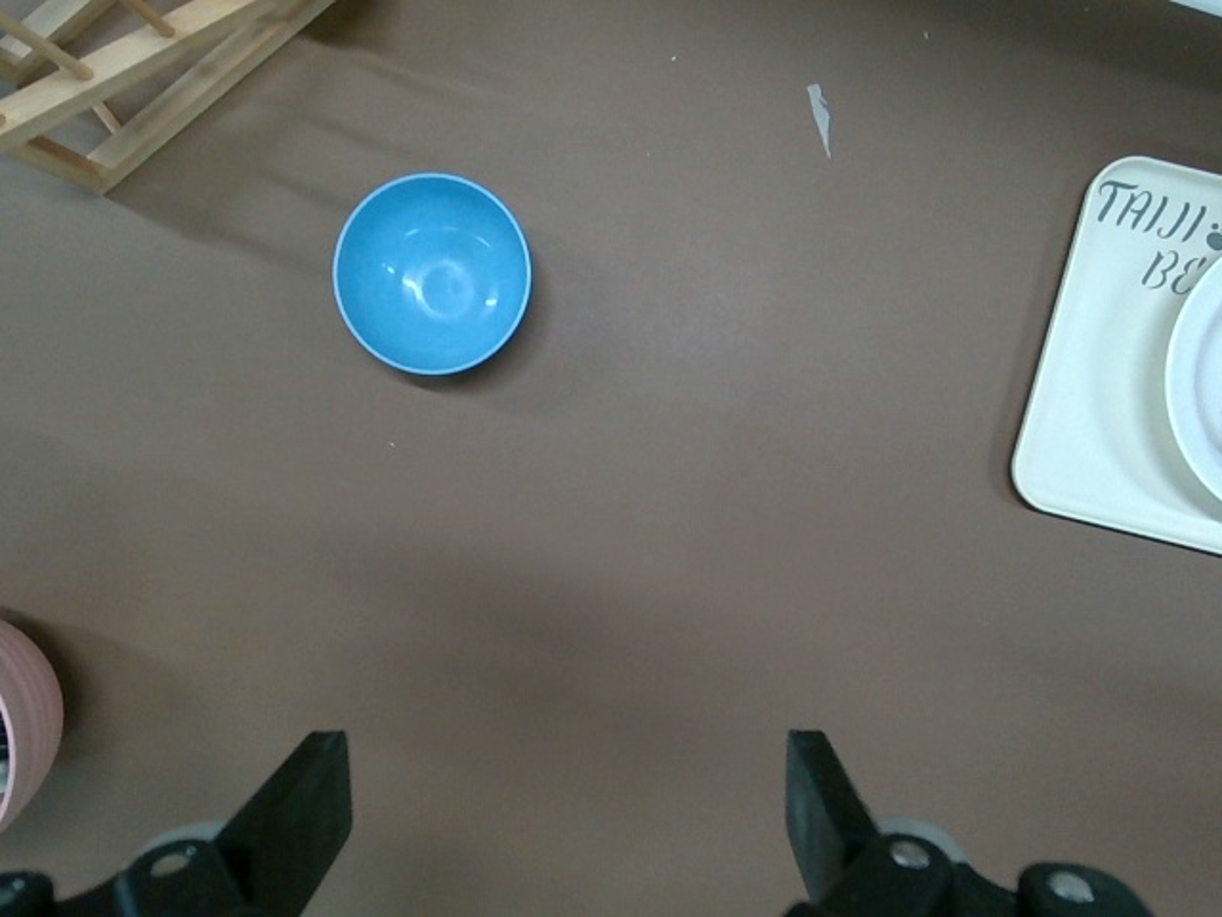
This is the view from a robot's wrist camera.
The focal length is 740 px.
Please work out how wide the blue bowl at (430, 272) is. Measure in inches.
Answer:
5.2
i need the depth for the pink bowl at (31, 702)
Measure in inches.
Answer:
19.7
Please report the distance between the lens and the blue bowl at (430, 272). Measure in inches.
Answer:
21.1
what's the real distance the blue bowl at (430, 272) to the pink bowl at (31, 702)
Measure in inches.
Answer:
15.8
